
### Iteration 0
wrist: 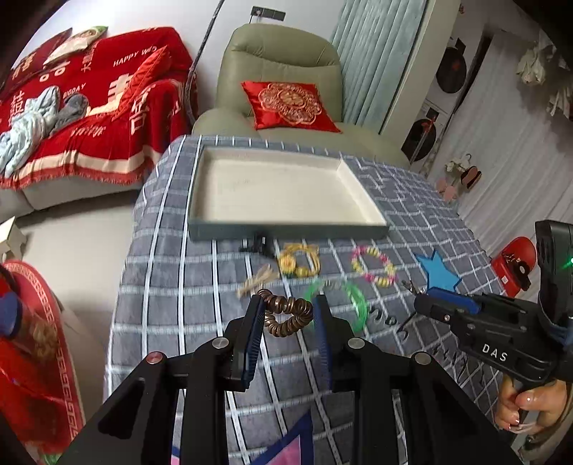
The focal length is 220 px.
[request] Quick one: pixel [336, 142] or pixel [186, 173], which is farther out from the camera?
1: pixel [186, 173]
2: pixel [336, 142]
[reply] 2
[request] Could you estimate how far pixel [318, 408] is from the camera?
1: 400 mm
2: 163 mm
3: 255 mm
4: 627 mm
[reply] 2

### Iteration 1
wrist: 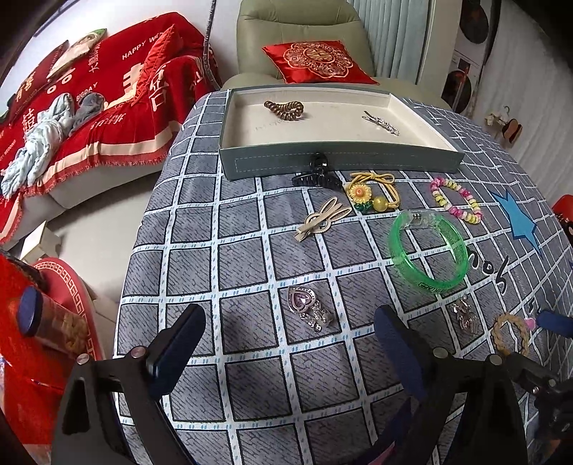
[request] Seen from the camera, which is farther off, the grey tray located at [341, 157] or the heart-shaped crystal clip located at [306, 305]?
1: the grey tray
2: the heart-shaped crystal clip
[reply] 1
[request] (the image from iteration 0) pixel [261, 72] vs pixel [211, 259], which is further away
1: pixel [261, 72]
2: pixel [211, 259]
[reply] 1
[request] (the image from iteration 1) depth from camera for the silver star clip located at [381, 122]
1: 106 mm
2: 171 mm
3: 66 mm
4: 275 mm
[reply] 4

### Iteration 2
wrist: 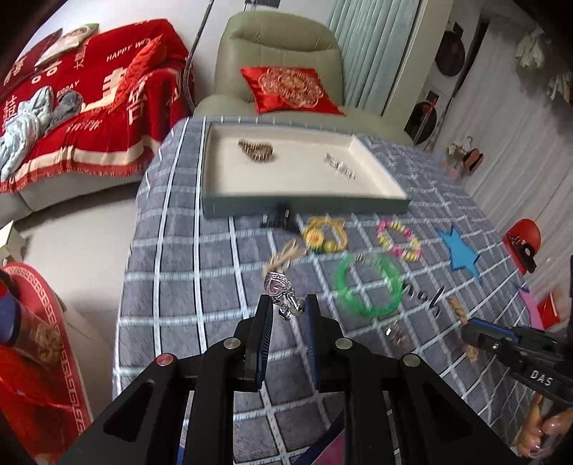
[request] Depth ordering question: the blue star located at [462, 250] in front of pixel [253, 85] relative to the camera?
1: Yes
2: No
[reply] 1

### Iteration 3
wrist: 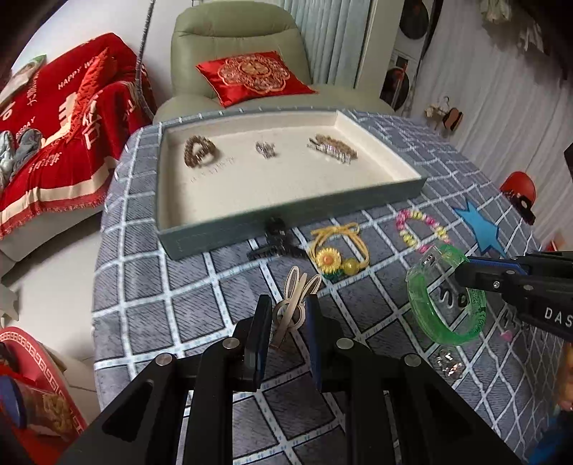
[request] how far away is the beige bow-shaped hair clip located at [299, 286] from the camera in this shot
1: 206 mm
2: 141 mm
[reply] 2
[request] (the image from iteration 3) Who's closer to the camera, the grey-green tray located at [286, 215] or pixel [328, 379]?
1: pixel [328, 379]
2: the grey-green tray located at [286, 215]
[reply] 1
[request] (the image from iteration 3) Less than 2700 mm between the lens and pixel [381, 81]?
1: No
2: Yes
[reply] 2
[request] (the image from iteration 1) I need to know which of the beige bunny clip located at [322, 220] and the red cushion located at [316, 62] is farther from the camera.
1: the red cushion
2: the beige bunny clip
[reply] 1
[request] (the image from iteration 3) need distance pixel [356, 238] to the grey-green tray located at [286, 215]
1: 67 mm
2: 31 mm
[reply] 1
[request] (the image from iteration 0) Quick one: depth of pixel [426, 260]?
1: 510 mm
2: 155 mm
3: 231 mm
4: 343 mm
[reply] 4
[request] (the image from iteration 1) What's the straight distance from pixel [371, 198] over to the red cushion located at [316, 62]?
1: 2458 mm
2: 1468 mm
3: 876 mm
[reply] 3
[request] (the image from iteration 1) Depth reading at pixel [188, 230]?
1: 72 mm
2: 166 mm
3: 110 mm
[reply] 2
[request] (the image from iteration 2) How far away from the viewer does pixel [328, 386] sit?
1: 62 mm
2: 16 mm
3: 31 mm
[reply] 1
